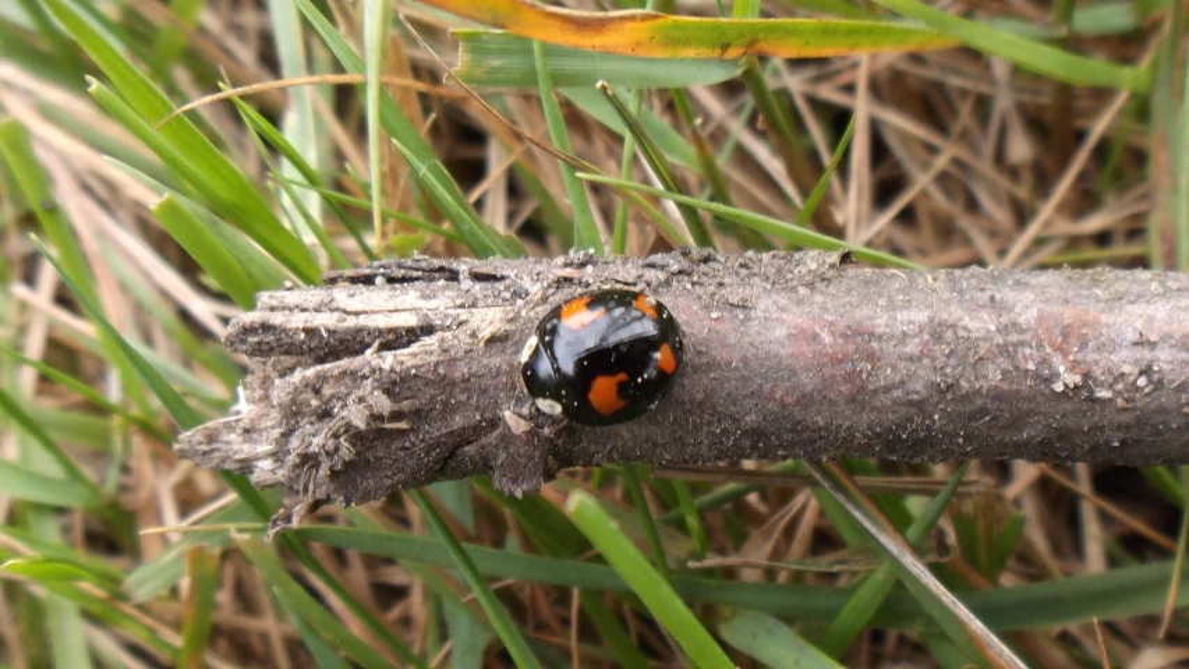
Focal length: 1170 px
Relative to the camera, the ladybug shell sits at a depth of 4.4 cm.
